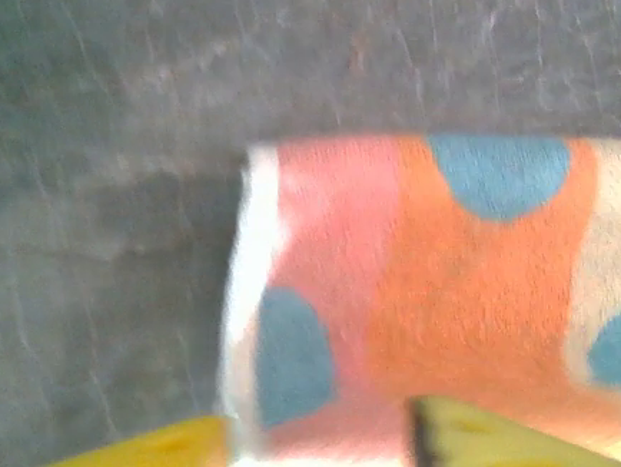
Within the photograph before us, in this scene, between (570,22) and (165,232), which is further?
(570,22)

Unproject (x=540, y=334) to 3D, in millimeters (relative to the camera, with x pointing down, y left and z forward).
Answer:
(27, -62, 153)

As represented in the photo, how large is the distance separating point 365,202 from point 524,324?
0.056 meters

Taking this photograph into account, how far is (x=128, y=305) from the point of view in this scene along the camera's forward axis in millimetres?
147

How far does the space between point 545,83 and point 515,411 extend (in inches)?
3.94

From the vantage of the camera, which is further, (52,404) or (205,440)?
(52,404)

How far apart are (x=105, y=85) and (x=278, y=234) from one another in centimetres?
6.0

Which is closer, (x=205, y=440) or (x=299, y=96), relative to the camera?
(x=205, y=440)

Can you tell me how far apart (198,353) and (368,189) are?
0.063m

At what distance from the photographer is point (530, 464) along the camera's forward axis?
0.071 meters

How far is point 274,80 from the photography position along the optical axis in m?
0.154

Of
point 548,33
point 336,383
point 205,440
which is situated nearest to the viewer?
point 205,440

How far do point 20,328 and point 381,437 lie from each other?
9.2cm

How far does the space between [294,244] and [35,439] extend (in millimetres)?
82

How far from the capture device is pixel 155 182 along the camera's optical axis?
14.7cm

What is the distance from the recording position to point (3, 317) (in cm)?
14.0

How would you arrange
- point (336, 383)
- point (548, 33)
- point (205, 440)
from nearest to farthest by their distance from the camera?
point (205, 440), point (336, 383), point (548, 33)

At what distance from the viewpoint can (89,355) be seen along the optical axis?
0.145 metres

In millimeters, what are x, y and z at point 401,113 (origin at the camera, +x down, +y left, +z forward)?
(-35, -27, 164)

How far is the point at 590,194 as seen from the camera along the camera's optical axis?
0.506 ft

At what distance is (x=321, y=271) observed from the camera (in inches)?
5.46

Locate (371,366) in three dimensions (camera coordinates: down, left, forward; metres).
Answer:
(0.033, -0.015, 0.142)

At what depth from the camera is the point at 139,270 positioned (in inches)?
5.80
